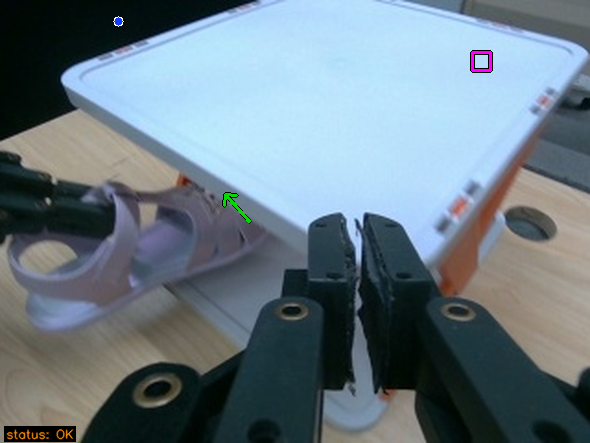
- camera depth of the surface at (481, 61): 25 cm
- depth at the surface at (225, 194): 17 cm
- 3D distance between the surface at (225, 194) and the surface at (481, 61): 19 cm
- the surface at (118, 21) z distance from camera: 113 cm
